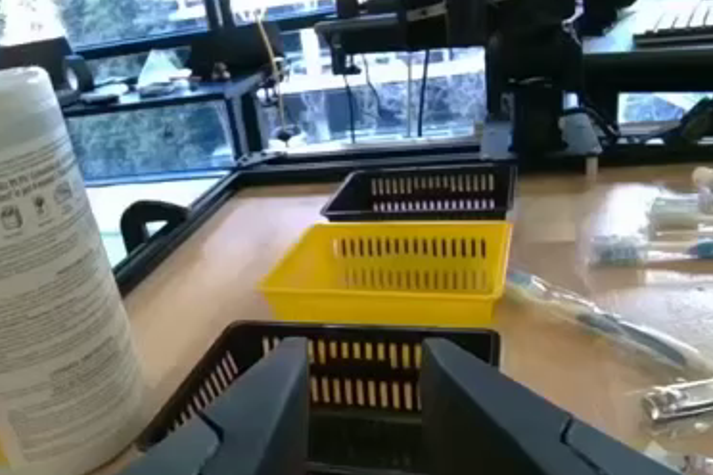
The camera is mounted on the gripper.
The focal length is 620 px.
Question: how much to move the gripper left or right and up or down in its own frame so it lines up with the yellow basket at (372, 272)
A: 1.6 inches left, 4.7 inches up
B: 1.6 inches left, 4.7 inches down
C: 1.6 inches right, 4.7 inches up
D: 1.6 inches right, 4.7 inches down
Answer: D

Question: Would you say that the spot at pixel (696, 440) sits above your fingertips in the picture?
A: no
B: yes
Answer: A

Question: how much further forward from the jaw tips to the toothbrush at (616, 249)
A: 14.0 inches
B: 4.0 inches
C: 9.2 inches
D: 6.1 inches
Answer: A

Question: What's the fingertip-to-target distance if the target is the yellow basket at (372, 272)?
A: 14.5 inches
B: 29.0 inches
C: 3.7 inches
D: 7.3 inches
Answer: A

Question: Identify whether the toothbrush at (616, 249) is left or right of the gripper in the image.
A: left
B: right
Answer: B

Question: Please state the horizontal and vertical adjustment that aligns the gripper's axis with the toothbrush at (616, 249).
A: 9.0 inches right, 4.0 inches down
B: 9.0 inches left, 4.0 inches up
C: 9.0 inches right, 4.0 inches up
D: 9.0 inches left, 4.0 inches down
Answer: A

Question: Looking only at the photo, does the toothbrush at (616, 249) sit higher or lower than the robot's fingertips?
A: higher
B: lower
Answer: A

